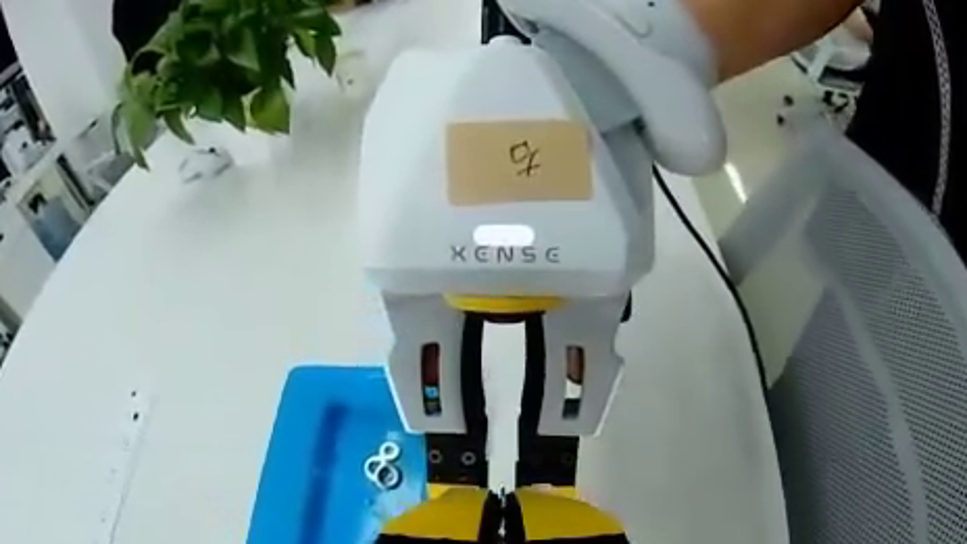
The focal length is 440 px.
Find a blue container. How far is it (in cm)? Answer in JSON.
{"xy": [319, 509], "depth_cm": 27.1}
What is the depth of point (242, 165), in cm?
62.9
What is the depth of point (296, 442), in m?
0.280
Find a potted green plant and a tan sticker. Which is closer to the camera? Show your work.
Potted green plant: pixel (219, 59), depth ≈ 41.0 cm
Tan sticker: pixel (538, 159), depth ≈ 7.4 cm
Compare the depths: 7.4 < 41.0
Closer to the camera: tan sticker
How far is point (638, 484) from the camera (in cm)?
26.4
